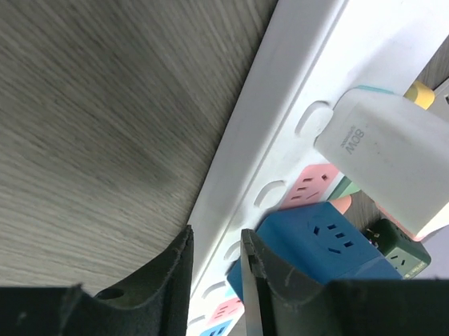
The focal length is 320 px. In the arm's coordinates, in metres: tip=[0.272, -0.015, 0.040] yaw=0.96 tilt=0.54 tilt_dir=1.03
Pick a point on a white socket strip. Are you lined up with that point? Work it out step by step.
White socket strip: pixel (326, 45)
Going straight down, the gripper lands at: (210, 217)
Offset right in the picture: about 0.041 m
Offset up in the picture: about 0.080 m
Picture right, in the arm's axes = (cos(yaw), sin(yaw)) = (cos(0.96), sin(0.96)) = (0.574, 0.819)
Picture up, in the arm's axes = (-sin(yaw), cos(yaw)) = (-0.819, 0.574)
Move = offset right * picture right + offset up * picture up = 0.041 * (0.574, 0.819) + 0.080 * (-0.819, 0.574) = (-0.042, 0.079) m
Goal = tip + move = (0.272, -0.015) + (-0.042, 0.079) = (0.230, 0.064) m
Distance to move = sqrt((-0.042)^2 + 0.079^2) = 0.089 m
Lined up (within 0.02 m)? 0.089 >= 0.02, so no
